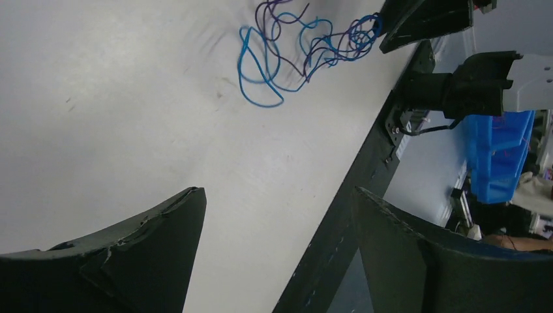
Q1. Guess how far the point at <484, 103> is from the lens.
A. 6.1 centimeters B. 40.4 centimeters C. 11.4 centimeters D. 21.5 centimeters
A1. B

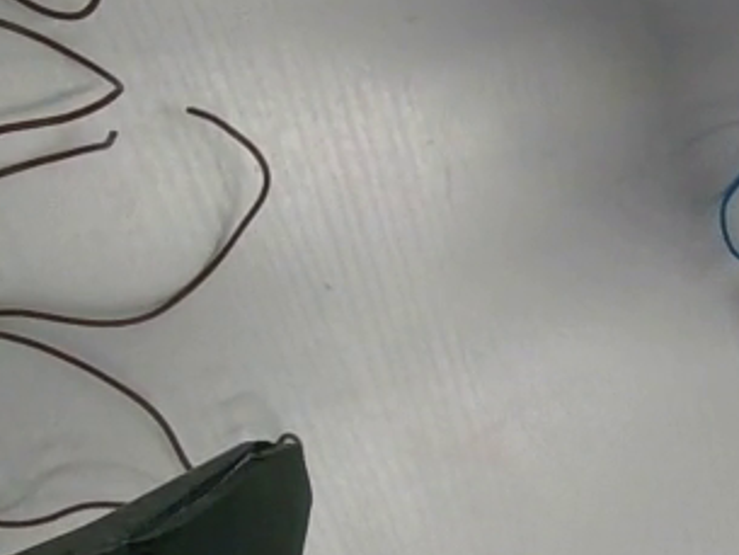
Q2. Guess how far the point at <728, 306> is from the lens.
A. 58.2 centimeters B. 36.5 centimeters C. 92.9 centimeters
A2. B

